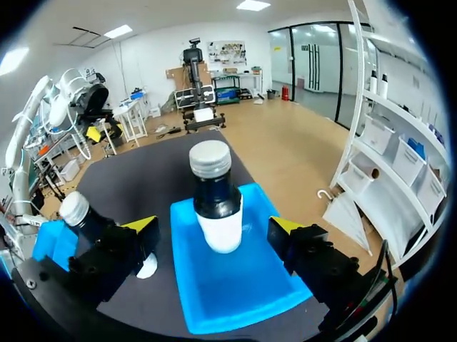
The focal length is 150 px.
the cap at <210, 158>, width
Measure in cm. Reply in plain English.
The estimated width of the cap at <210, 158> is 3.9 cm.

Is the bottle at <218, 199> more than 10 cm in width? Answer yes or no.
No.

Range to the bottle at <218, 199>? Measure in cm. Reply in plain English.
The bottle at <218, 199> lies at roughly 16.2 cm from the camera.

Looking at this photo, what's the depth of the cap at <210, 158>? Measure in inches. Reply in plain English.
The camera sees the cap at <210, 158> at a depth of 5.3 in.

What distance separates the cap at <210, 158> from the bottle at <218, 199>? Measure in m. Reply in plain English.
Straight-line distance, the cap at <210, 158> to the bottle at <218, 199>: 0.052 m.

